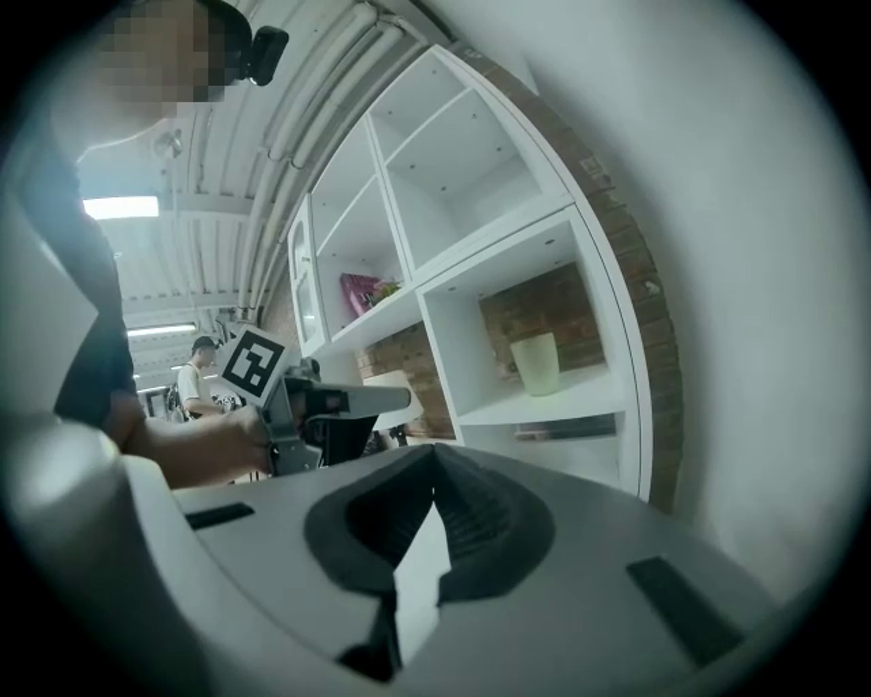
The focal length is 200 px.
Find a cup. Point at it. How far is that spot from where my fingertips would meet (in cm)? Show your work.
Where the fingertips would meet: at (422, 441), depth ≈ 10.7 cm
Cup: at (534, 362), depth ≈ 31.0 cm
Ahead = object depth − fingertip depth = 31.0 − 10.7 = 20.3 cm
Right of the fingertips ≈ 16.4 cm
Down from the fingertips ≈ -2.5 cm
Total distance = √(ahead² + right² + down²) = √(20.3² + 16.4² + (-2.5)²) = 26.2 cm
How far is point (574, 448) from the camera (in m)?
0.413
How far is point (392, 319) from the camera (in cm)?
54.9
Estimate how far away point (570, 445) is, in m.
0.420
